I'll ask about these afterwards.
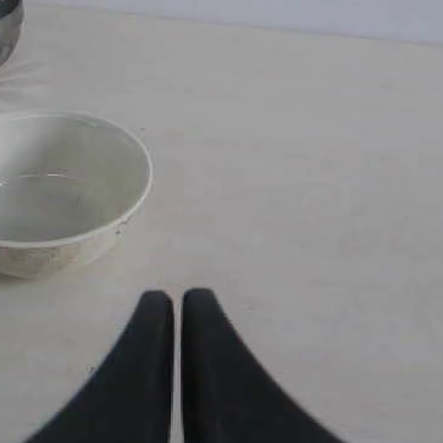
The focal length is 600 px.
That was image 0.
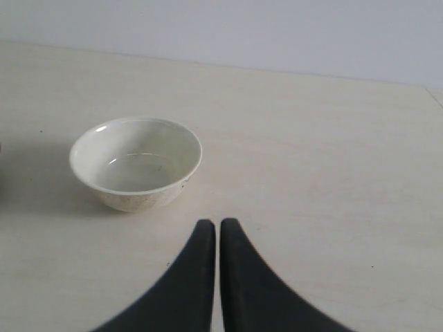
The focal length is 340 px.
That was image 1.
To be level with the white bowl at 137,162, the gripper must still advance 27 cm.
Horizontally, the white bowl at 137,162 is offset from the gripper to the left.
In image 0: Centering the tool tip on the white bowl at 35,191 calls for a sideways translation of 9 cm left.
